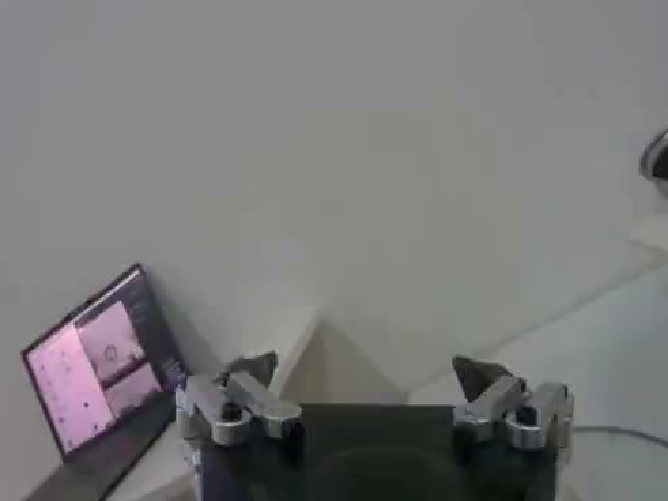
depth to pixel column 294, row 151: 70.7 cm
sensor-to-pixel column 203, row 260 distance: 79.7 cm
pixel column 348, row 323 observed depth: 77.0 cm
